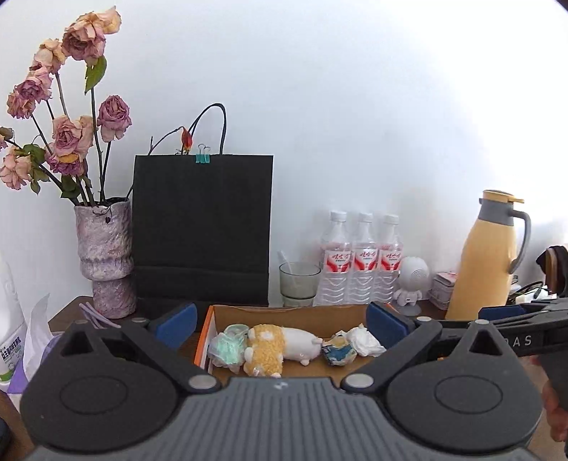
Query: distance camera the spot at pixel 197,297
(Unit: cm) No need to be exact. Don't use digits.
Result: Forty-six centimetres.
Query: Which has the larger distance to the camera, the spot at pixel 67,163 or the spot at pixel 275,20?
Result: The spot at pixel 275,20.
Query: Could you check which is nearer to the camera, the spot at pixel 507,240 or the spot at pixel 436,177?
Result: The spot at pixel 507,240.
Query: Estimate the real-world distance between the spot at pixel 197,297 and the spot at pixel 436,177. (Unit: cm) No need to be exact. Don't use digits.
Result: Sixty-one centimetres.
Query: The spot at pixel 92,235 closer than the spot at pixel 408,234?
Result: Yes.
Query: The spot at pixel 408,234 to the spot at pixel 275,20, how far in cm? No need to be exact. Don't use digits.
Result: Sixty centimetres.
